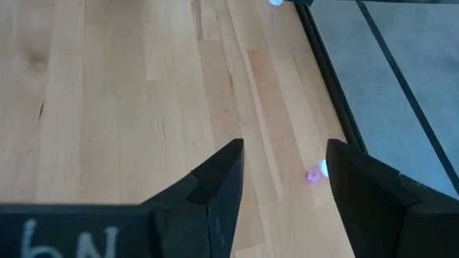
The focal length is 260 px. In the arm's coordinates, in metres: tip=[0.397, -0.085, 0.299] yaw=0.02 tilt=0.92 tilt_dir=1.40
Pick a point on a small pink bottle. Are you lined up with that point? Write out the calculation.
Small pink bottle: pixel (317, 173)
Where the gripper would land if it went straight down: (210, 230)
Gap right in the picture ≈ 0.166 m
Gap up in the picture ≈ 0.089 m
Picture right, in the arm's axes = (cos(yaw), sin(yaw)) = (cos(0.02), sin(0.02)) = (1.000, 0.020)
Picture up, in the arm's axes = (-sin(yaw), cos(yaw)) = (-0.020, 1.000)
Move = gap right * picture right + gap up * picture up = 0.166 * (1.000, 0.020) + 0.089 * (-0.020, 1.000) = (0.164, 0.092) m
Goal = tip + move = (0.397, -0.085) + (0.164, 0.092) = (0.561, 0.007) m
Distance to move = sqrt(0.164^2 + 0.092^2) = 0.188 m
Lined up (within 0.02 m)? 0.188 >= 0.02, so no
